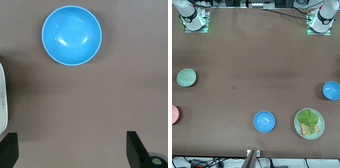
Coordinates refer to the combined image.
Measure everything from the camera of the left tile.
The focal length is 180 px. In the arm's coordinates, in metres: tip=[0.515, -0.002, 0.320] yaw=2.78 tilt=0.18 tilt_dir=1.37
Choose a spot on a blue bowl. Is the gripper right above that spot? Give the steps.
Blue bowl: pixel (71, 36)
Where the gripper would land: (76, 61)
Offset right in the image ≈ -0.012 m
Offset up in the image ≈ 0.054 m
Image right, in the arm's axes = (cos(yaw), sin(yaw)) = (cos(2.78), sin(2.78)) = (-0.935, 0.354)
Image up, in the arm's axes = (-sin(yaw), cos(yaw)) = (-0.354, -0.935)
Move = offset right * image right + offset up * image up = -0.012 * (-0.935, 0.354) + 0.054 * (-0.354, -0.935) = (-0.008, -0.055) m
New position = tip + move = (0.515, -0.002) + (-0.008, -0.055) = (0.507, -0.057) m
Length of the move = sqrt((-0.008)^2 + (-0.055)^2) = 0.056 m
Lined up (within 0.02 m)? 0.056 >= 0.02, so no
